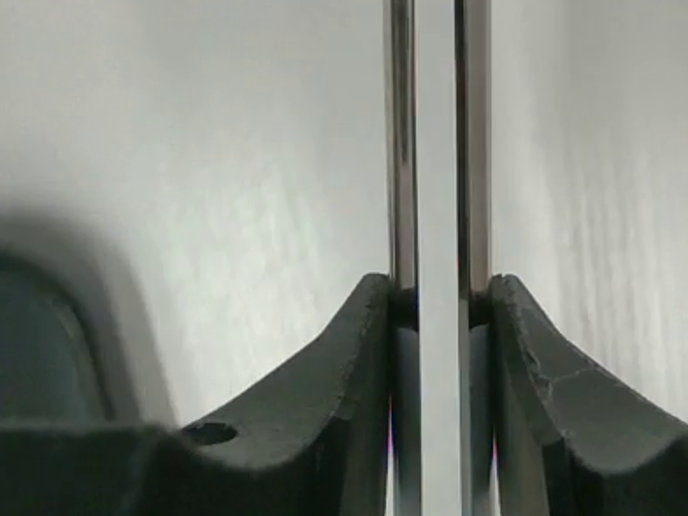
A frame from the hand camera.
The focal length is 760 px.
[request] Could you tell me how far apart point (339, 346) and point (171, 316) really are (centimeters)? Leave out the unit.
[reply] 18.0
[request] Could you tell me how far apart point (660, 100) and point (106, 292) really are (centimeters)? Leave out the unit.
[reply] 19.7
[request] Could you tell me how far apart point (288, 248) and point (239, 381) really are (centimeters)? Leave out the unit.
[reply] 5.3
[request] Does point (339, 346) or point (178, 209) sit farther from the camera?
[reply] point (178, 209)
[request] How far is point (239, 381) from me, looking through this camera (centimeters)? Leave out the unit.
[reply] 27.8
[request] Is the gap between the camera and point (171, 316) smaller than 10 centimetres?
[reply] no
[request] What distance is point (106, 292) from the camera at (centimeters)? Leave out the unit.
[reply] 27.7
